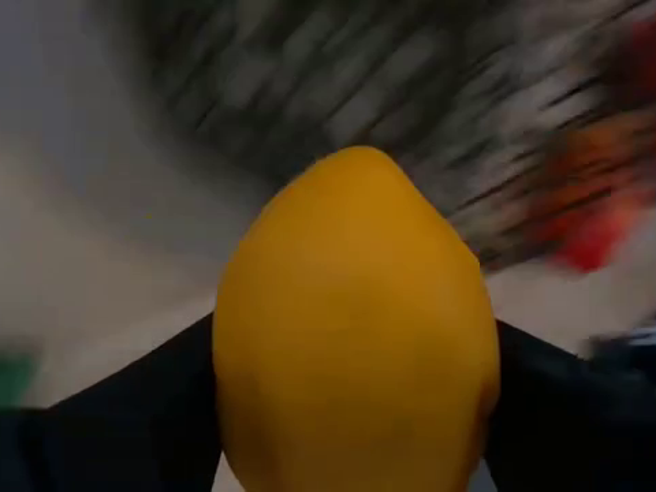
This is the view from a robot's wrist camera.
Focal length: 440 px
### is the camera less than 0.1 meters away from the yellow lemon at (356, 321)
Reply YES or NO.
YES

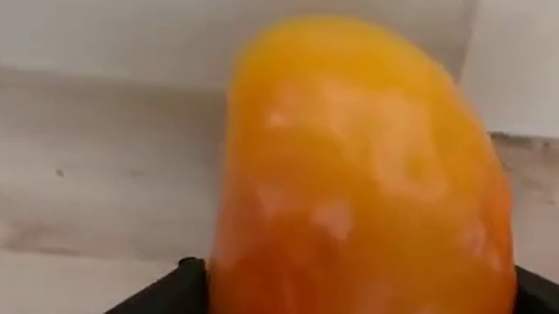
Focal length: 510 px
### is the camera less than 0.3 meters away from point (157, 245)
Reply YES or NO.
YES

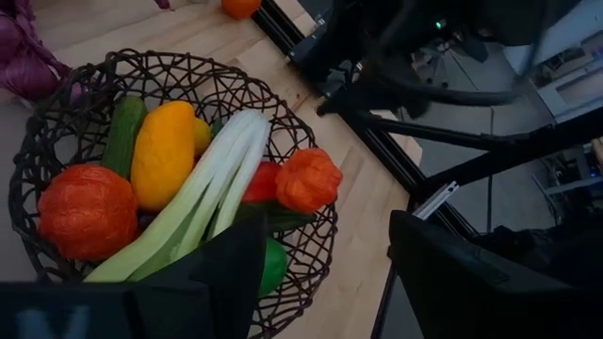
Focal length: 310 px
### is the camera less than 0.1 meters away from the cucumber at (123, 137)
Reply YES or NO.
NO

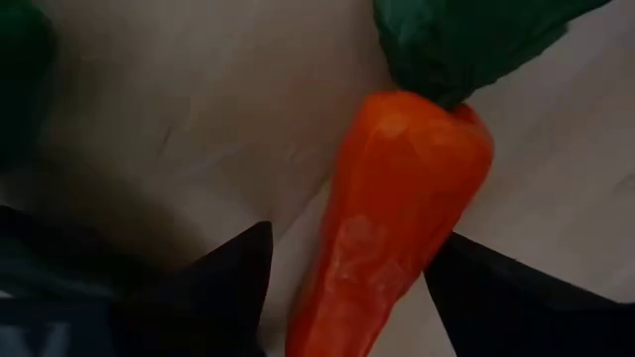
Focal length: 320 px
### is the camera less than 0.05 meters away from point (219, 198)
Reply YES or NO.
NO

